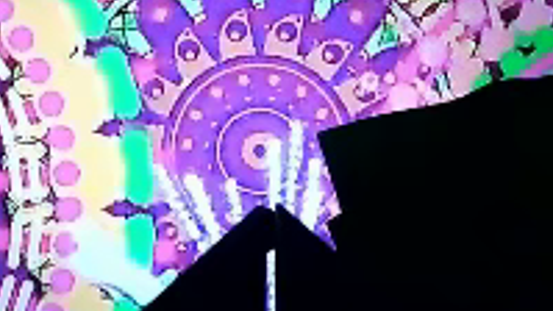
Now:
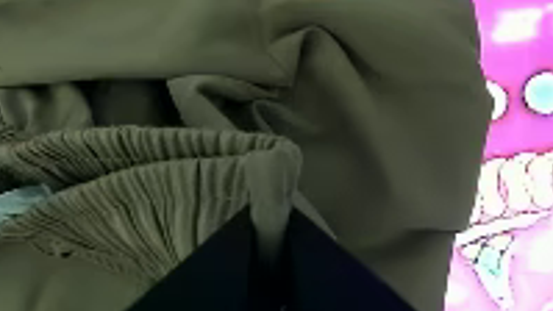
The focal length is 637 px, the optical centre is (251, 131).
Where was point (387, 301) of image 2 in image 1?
on the gripper
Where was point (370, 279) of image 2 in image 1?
on the gripper
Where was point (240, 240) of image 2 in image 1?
on the gripper
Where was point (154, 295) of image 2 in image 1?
on the gripper
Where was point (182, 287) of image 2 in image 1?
on the gripper
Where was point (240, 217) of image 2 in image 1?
on the gripper
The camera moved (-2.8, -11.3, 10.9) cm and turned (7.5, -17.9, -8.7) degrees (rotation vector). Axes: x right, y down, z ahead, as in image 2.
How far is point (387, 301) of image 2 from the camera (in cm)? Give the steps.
Same point in image 1: it moves with the camera, so can't triangulate
Depth by eye: about 11.1 cm
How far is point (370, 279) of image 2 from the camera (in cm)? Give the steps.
Same point in image 1: it moves with the camera, so can't triangulate
Depth by eye: about 11.9 cm
